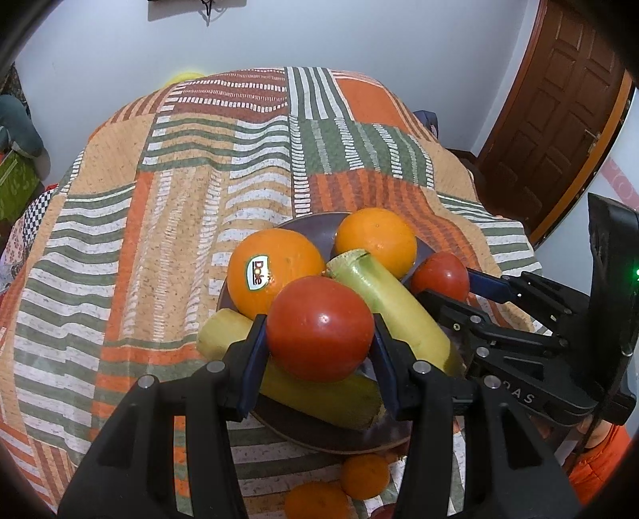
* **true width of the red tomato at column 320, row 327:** 0.046 metres
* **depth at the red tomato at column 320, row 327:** 0.092 metres
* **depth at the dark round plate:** 0.120 metres
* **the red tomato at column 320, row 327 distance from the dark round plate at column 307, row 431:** 0.082 metres
